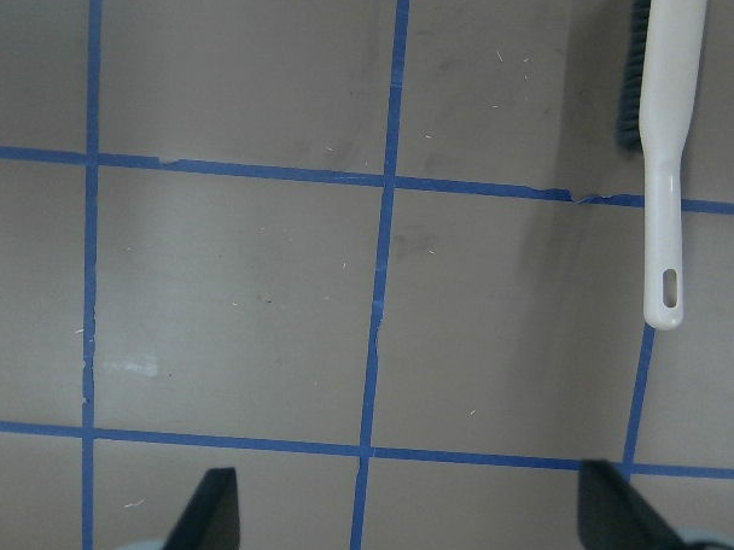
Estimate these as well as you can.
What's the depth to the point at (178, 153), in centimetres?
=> Approximately 45.7 centimetres.
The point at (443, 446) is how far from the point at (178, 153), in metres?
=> Approximately 0.341 metres.
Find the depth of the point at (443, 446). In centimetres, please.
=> Approximately 50.3 centimetres.
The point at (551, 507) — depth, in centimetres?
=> Approximately 51.5 centimetres.
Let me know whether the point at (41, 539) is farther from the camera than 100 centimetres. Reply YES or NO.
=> NO.
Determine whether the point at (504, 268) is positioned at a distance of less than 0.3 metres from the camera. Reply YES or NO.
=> NO.
